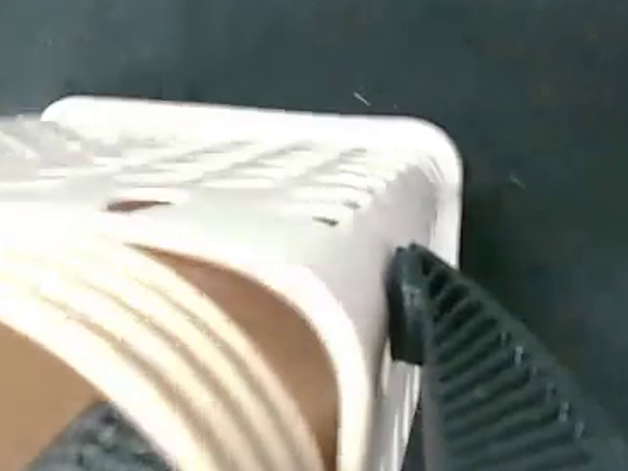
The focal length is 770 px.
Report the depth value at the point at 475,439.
approx. 3.7 inches
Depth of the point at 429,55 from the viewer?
approx. 9.5 inches
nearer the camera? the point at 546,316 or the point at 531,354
the point at 531,354
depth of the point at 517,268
approx. 9.7 inches
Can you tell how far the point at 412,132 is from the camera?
approx. 9.7 inches
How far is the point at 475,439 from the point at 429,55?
approx. 6.7 inches
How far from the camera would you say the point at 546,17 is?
approx. 9.0 inches
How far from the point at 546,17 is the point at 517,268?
approx. 3.1 inches
